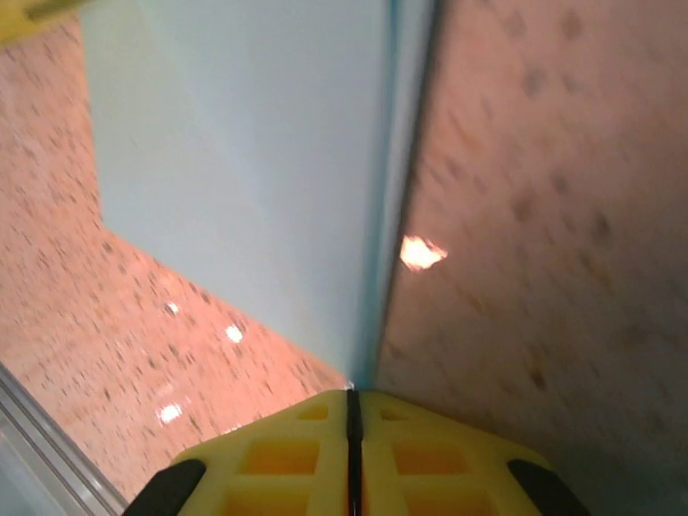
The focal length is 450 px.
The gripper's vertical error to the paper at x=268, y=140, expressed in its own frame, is 53 millimeters up.
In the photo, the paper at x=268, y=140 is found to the left of the gripper.
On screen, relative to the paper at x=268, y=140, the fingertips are lower.
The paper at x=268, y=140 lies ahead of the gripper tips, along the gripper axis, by 18 millimeters.
